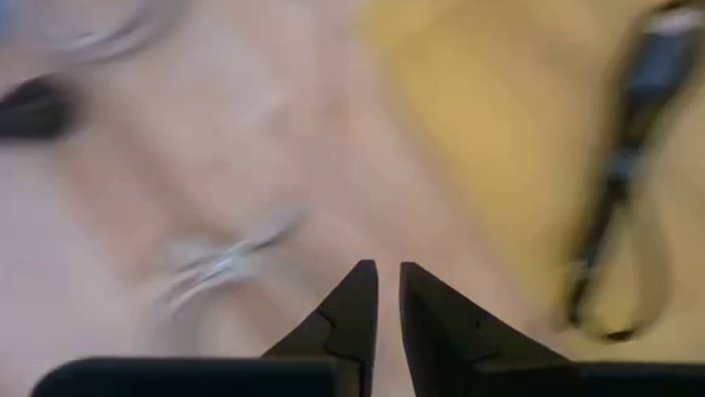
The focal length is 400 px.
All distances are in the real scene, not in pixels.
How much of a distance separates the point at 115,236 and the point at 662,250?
36.8cm

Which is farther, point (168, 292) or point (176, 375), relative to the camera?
point (168, 292)

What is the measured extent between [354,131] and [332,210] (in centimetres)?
5.5

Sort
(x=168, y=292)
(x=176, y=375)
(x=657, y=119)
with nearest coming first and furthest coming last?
(x=176, y=375), (x=657, y=119), (x=168, y=292)

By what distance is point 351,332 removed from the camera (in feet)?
0.214

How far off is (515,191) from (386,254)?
3.60 inches

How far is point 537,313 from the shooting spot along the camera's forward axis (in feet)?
0.825

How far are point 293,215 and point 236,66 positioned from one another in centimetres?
11.3

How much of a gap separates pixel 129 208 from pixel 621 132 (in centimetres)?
33.4

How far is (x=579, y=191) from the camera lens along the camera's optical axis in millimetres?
248

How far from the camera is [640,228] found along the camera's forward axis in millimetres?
241

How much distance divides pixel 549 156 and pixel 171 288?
10.82 inches

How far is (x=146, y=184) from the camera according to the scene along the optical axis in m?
0.293

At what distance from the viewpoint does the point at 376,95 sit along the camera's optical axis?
269mm

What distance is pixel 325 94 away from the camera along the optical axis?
274 mm

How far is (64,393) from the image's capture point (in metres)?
0.033

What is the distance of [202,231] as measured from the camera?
28.6cm

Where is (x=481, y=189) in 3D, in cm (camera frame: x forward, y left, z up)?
(25.8, -8.3, 0.5)

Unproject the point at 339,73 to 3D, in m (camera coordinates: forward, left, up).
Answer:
(0.273, 0.009, 0.084)

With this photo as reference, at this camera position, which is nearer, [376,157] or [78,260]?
[376,157]

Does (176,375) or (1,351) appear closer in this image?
(176,375)

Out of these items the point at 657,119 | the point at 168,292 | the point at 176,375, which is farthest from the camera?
the point at 168,292

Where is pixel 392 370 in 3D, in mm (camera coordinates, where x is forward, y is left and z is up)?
(265, -27, -115)
